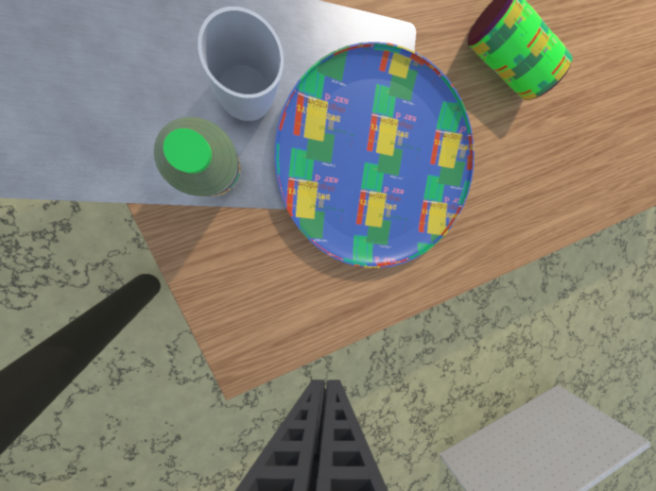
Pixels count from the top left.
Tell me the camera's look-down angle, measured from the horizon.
Around 73°
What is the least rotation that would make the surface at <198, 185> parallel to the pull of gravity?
Around 36°
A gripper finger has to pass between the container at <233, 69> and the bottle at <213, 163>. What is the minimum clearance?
Around 0.027 m
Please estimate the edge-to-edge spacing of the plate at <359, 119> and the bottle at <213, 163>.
Around 0.038 m
